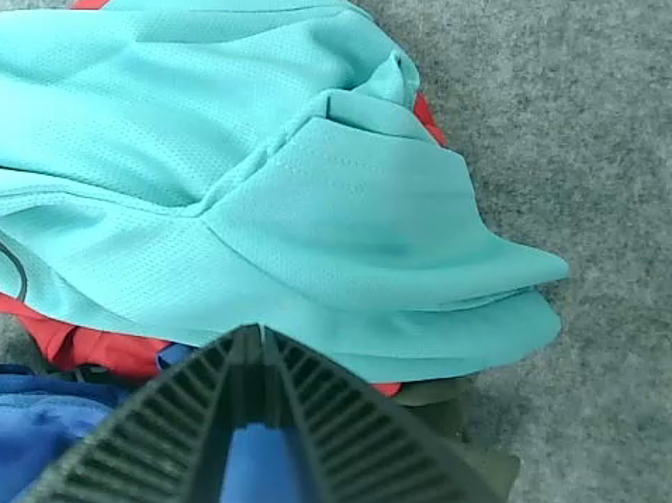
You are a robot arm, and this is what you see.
**Question:** How far is the teal shirt at (204, 179) away from the red shirt at (78, 344), in inches? Number only.
**Answer:** 4.2

**Question:** Tell me by how much the red shirt at (78, 344) is farther from the camera than the teal shirt at (204, 179). Report lengths in inches. Number only.
**Answer:** 2.5

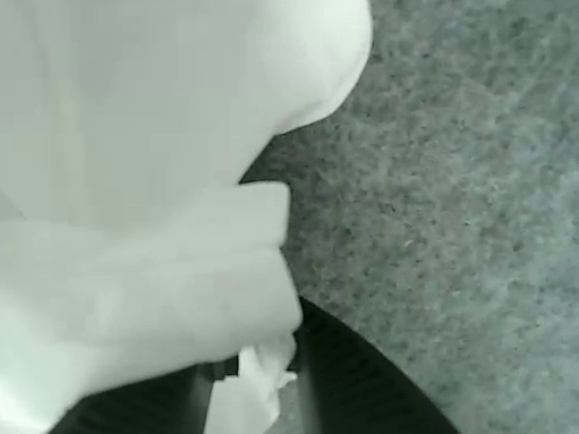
**Question:** How far is the point at (373, 399) away from the point at (413, 428), in inches? Number only.
**Answer:** 0.4

**Question:** Tell me by how much the point at (116, 62) is farther from the camera than the point at (373, 399). Report lengths in inches. Number only.
**Answer:** 1.0

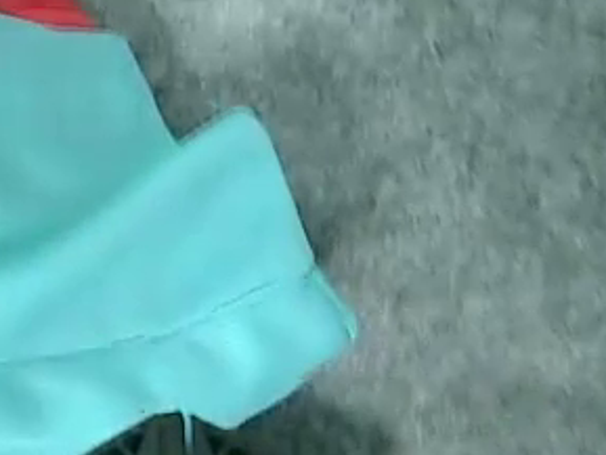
**Question:** How far is the point at (76, 321) away from the point at (36, 78), in inches? Number only.
**Answer:** 2.0

**Question:** Tell me by how much the point at (439, 252) is farther from the camera than the point at (76, 321). Report lengths in inches. Number only.
**Answer:** 2.8

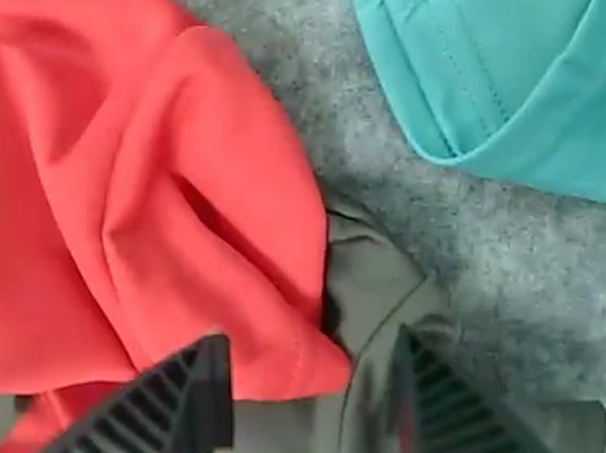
**Question:** How far is the red shirt at (31, 215) away from the olive shirt at (369, 286), in inches? Number only.
**Answer:** 3.4

